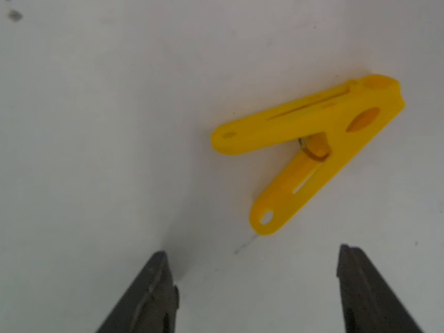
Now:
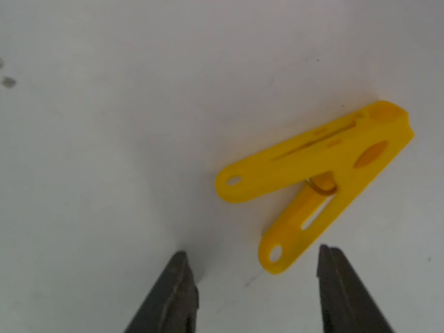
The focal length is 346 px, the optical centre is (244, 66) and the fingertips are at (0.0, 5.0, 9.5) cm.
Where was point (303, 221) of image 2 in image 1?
[295, 185]
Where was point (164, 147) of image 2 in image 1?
[162, 101]
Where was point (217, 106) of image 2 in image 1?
[215, 63]
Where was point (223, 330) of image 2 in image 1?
[211, 301]
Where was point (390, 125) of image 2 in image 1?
[382, 92]
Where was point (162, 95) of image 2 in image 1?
[162, 46]
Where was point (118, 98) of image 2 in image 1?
[120, 44]
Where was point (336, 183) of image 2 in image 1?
[329, 148]
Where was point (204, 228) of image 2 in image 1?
[196, 193]
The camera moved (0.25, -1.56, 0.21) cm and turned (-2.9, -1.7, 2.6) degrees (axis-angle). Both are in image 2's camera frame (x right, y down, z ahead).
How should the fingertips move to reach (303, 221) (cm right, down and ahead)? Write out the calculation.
In image 1: (295, 185)
Lens distortion: small
Without the rotation = (295, 185) rotated by (2.9, 1.7, -2.6) degrees = (310, 164)
Parallax in y = 164 - 221 = -57 px
Pixels from centre = 164 - 66 = 98 px
Depth = (focal length * move down - pixels from centre * move ahead) / parallax = (346 * (-1.56) - 98 * 0.21) / (-57) = (-539.76 - 20.58) / (-57) = -560.34 / (-57) = 9.8 cm
Right of the camera ~ 1.7 cm
Down from the camera ~ 4.1 cm
From the fingertips = (right, down, depth) - fingertips = (1.7, 4.1, 9.8) - (0.0, 5.0, 9.5) = (1.7, -0.9, 0.3) cm
If I closed now, would that point be between the fingertips? maybe
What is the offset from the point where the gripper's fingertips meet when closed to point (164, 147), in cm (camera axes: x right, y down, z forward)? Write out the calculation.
In image 1: (162, 101)
Lens distortion: small
Without the rotation = (162, 101) rotated by (2.9, 1.7, -2.6) degrees = (174, 87)
Parallax in y = 87 - 147 = -60 px
Pixels from centre = 87 - 66 = 21 px
Depth = (focal length * move down - pixels from centre * move ahead) / parallax = (346 * (-1.56) - 21 * 0.21) / (-60) = (-539.76 - 4.41) / (-60) = -544.17 / (-60) = 9.1 cm
Right of the camera = (x - centre x) * depth / focal length = (164 - 244) * 9.1 / 346 = -2.1 cm
Down from the camera = (y - centre y) * depth / focal length = (147 - 66) * 9.1 / 346 = 2.1 cm
From the fingertips = (right, down, depth) - fingertips = (-2.1, 2.1, 9.1) - (0.0, 5.0, 9.5) = (-2.1, -2.9, -0.4) cm
If I closed now, would that point be between the fingertips? no
